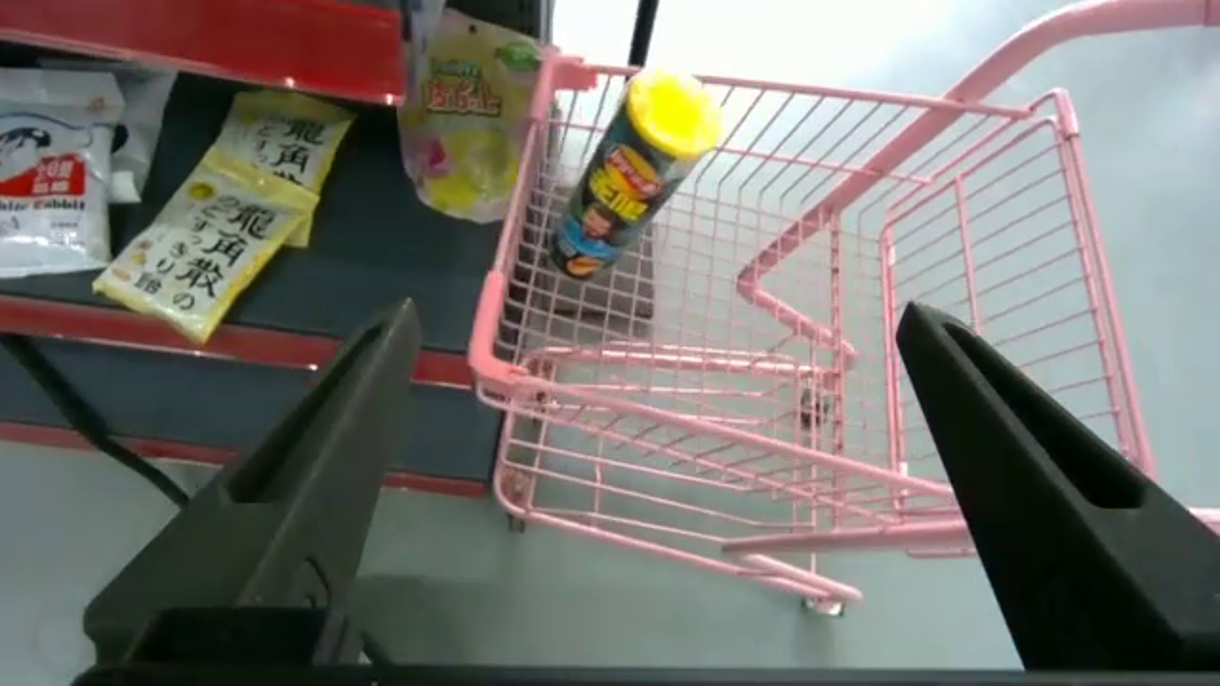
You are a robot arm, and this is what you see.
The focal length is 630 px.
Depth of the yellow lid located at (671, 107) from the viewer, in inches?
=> 16.3 inches
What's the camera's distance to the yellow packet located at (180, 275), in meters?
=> 0.609 meters
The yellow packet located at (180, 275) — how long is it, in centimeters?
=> 18.4 centimeters
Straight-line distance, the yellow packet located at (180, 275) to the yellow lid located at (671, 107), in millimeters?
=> 506 millimeters
